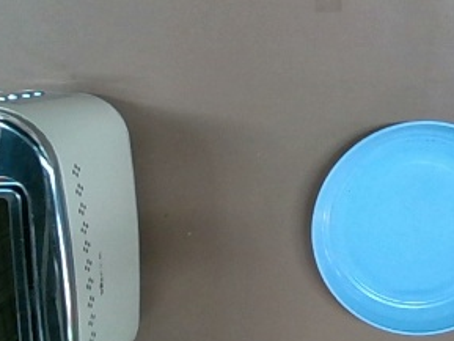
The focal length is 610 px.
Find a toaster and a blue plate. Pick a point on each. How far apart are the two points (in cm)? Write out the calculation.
Toaster: at (95, 233), depth ≈ 42.7 cm
Blue plate: at (423, 227), depth ≈ 56.1 cm
Offset in the image plane ≈ 25.6 cm
Depth offset = 56.1 - 42.7 = 13.4 cm
Total distance = √(offset in the image plane² + depth offset²) = √(25.6² + 13.4²) = 28.9 cm
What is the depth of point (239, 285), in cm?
57.0
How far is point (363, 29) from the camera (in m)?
0.539
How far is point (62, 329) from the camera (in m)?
0.385
